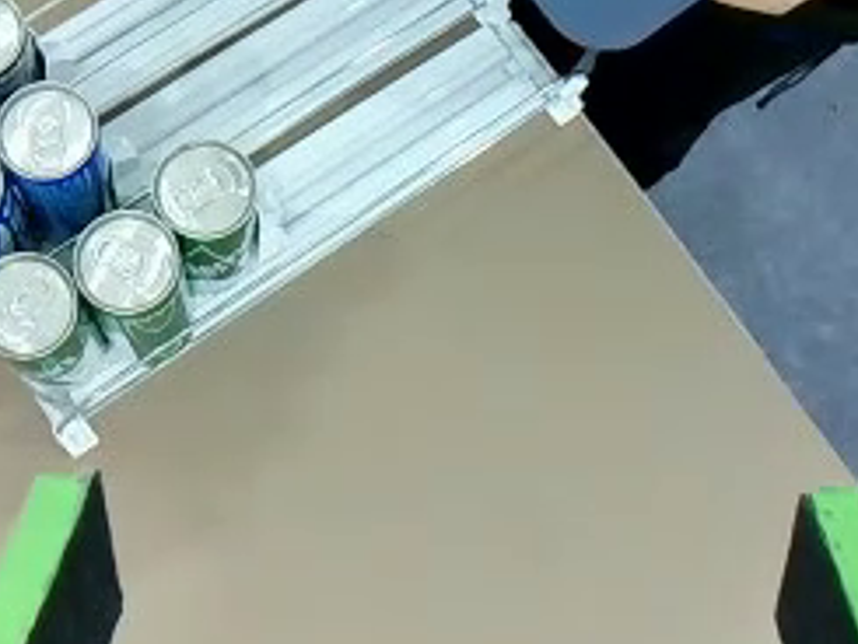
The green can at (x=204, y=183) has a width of 4.6 cm.
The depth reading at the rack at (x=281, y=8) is 79.3 cm.
